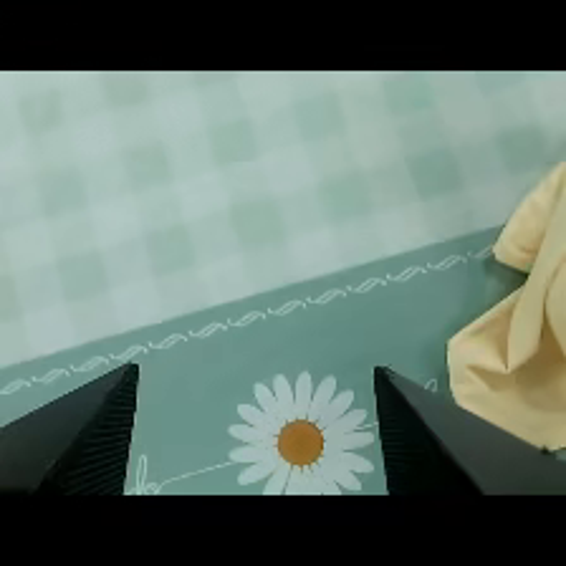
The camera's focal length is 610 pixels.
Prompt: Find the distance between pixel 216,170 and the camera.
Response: 53 cm

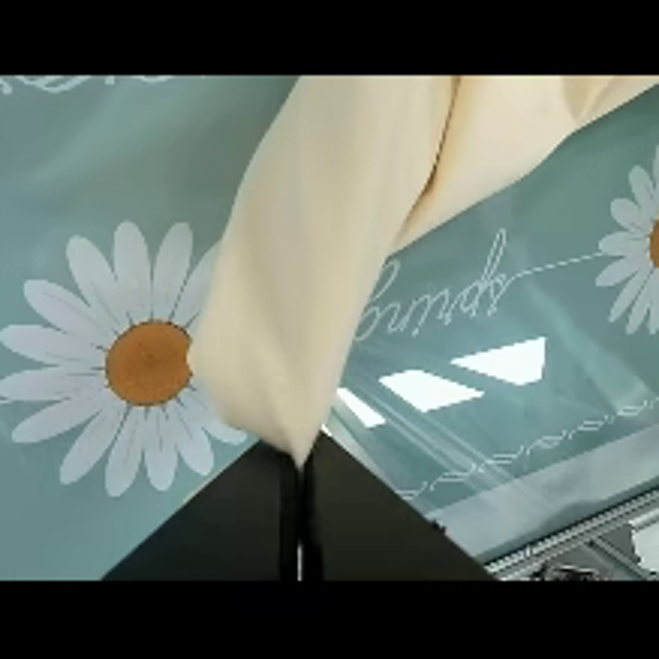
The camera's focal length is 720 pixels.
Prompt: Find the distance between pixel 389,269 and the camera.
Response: 34 cm

